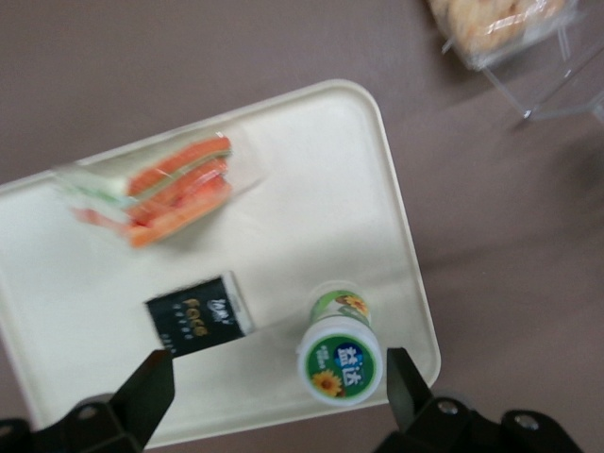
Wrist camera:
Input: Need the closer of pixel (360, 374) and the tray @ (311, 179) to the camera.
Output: Pixel (360, 374), by the look of it.
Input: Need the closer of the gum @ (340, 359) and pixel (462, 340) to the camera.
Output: The gum @ (340, 359), by the look of it.
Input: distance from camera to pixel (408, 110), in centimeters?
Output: It's 28.5 cm away.
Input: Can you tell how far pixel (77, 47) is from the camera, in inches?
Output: Approximately 12.0 in.
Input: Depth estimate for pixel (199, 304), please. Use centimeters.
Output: The camera is 29.5 cm from pixel (199, 304).
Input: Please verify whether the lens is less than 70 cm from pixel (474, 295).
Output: yes
